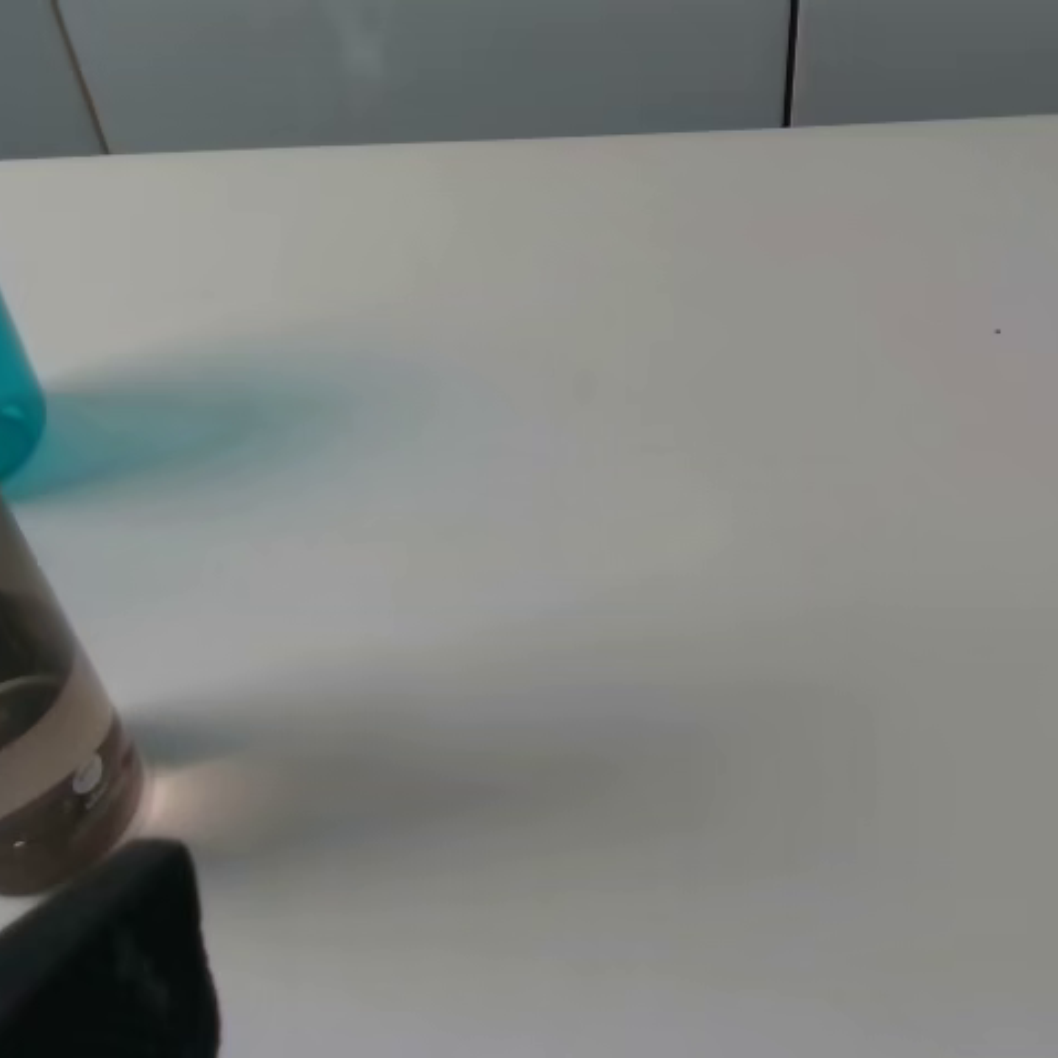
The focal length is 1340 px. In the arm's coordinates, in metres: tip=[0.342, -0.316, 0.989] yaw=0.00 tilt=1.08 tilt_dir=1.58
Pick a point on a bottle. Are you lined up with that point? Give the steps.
Bottle: at (25, 729)
Spot straight below the gripper: below the image
Gap right in the image ≈ -0.164 m
Gap up in the image ≈ 0.129 m
Image right, in the arm's axes = (cos(yaw), sin(yaw)) = (cos(0.00), sin(0.00)) = (1.000, 0.000)
Image up, in the arm's axes = (-sin(yaw), cos(yaw)) = (0.000, 1.000)
Move = gap right × image right + gap up × image up = -0.164 × (1.000, 0.000) + 0.129 × (0.000, 1.000) = (-0.164, 0.129) m
Goal = tip + move = (0.342, -0.316) + (-0.164, 0.129) = (0.178, -0.187) m
Distance to move = √((-0.164)² + 0.129²) = 0.209 m
Lined up (within 0.02 m)? 0.209 ≥ 0.02, so no
